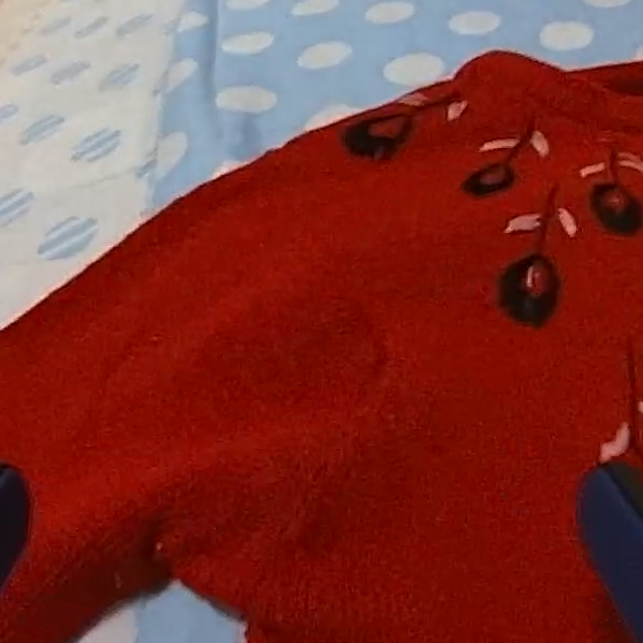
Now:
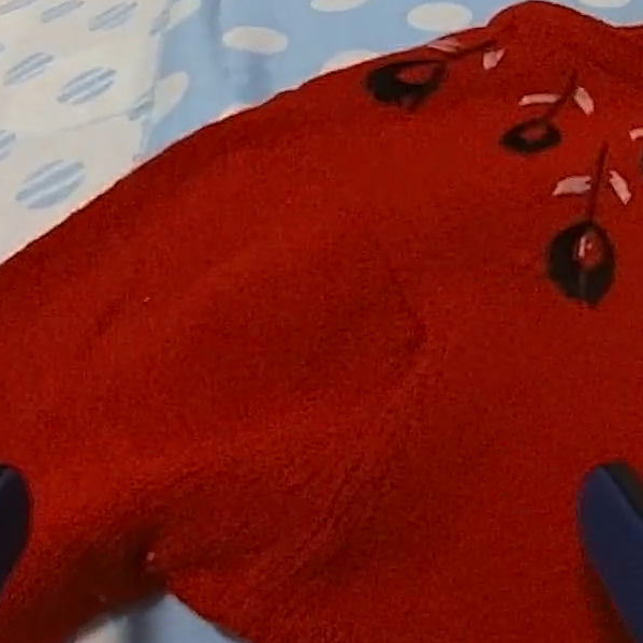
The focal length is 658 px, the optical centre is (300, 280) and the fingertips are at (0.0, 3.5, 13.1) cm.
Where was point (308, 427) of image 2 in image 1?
[288, 436]
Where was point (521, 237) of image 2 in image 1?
[475, 271]
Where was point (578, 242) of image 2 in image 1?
[526, 272]
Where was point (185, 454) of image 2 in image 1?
[186, 462]
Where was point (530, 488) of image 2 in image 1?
[476, 483]
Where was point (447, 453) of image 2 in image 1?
[405, 455]
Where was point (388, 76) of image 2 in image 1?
[361, 132]
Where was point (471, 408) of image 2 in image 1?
[426, 417]
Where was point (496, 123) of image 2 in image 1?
[458, 170]
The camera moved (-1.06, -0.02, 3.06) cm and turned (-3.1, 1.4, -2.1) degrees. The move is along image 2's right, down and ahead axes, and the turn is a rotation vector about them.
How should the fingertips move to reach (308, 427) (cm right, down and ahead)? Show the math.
In image 1: (288, 436)
Lens distortion: small
Corrected for the turn = (288, 436) rotated by (3.1, -1.4, 2.1) degrees = (267, 398)
Disparity in x = 267 - 308 = -41 px
Pixels from centre = 267 - 300 = -33 px
Depth = (focal length · move right - pixels from centre · move ahead) / disparity = (658 · (-1.06) - (-33) · 3.06) / (-41) = (-697.48 - (-100.98)) / (-41) = -596.5 / (-41) = 14.5 cm
Right of the camera = (x - centre x) · depth / focal length = (308 - 300) · 14.5 / 658 = 0.2 cm
Down from the camera = (y - centre y) · depth / focal length = (427 - 280) · 14.5 / 658 = 3.2 cm
Offset = (right, down, depth) - fingertips = (0.2, 3.2, 14.5) - (0.0, 3.5, 13.1) = (0.2, -0.3, 1.4) cm
Between the fingers? maybe
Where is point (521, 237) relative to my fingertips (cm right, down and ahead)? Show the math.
In image 1: (475, 271)
Lens distortion: small
Corrected for the turn = (475, 271) rotated by (3.1, -1.4, 2.1) degrees = (459, 242)
Disparity in x = 459 - 521 = -62 px
Pixels from centre = 459 - 300 = 159 px
Depth = (focal length · move right - pixels from centre · move ahead) / disparity = (658 · (-1.06) - 159 · 3.06) / (-62) = (-697.48 - 486.54) / (-62) = -1184.02 / (-62) = 19.1 cm
Right of the camera ≈ 6.7 cm
Down from the camera ≈ -1.3 cm
Offset = (right, down, depth) - fingertips = (6.7, -1.3, 19.1) - (0.0, 3.5, 13.1) = (6.7, -4.8, 6.0) cm
Between the fingers? no
